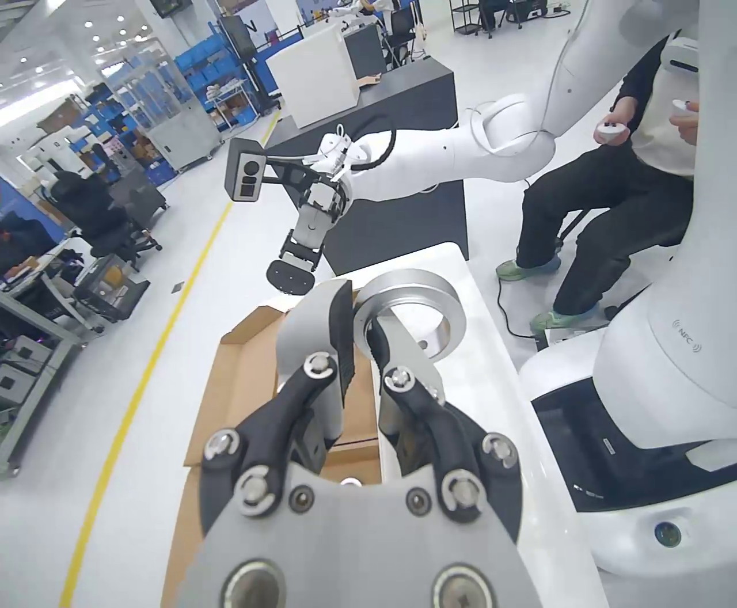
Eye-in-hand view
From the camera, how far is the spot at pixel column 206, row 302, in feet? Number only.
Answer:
7.3
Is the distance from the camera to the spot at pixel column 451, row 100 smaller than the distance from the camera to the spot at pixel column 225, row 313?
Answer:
Yep.
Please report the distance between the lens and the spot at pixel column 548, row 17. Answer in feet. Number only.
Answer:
13.5
